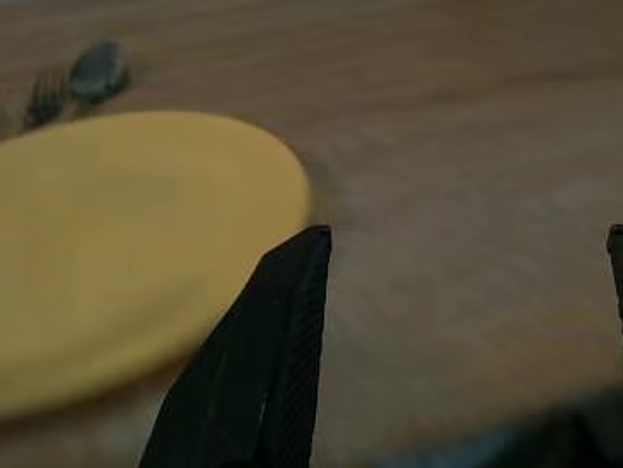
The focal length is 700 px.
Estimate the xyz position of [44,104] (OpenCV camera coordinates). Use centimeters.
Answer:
(-16.7, -8.3, 45.6)

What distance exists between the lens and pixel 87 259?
0.995 ft

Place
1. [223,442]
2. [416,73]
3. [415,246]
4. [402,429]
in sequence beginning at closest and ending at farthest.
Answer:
1. [223,442]
2. [402,429]
3. [415,246]
4. [416,73]

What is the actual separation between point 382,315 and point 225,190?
0.117 meters

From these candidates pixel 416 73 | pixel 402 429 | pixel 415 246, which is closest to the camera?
pixel 402 429

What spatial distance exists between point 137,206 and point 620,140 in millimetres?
235

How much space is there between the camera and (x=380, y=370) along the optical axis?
0.229 meters

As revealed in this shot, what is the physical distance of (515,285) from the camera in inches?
9.90

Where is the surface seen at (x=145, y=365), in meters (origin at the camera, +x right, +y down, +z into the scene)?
(-0.053, 0.042, 0.242)

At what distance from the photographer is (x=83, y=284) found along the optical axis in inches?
11.35

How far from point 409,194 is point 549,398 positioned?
12.6cm

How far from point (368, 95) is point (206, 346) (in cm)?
34.6

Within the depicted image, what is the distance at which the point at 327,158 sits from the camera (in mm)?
352

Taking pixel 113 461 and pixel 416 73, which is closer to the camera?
pixel 113 461

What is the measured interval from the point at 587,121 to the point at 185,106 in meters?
0.235

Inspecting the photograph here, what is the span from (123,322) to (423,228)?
121 millimetres

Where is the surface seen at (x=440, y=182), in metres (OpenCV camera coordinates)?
(0.060, -0.024, 0.319)

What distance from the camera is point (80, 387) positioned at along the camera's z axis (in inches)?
9.33

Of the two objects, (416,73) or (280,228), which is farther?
(416,73)

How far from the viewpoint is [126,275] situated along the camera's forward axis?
0.290m

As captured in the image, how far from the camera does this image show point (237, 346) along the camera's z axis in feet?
0.267

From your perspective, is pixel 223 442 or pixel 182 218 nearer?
pixel 223 442

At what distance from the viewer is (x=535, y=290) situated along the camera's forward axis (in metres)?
0.247
